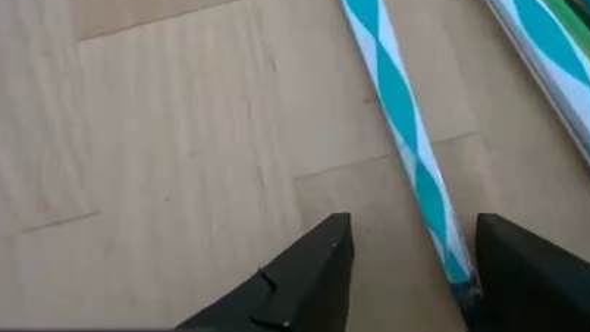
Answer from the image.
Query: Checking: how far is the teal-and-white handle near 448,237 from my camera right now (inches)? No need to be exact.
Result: ~4 in
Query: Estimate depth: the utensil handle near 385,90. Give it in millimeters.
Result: ~99 mm
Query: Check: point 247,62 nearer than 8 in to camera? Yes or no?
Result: yes
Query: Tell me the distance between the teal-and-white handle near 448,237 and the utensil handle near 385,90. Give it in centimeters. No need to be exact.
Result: ~3 cm
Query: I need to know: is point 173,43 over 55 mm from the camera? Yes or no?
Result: yes
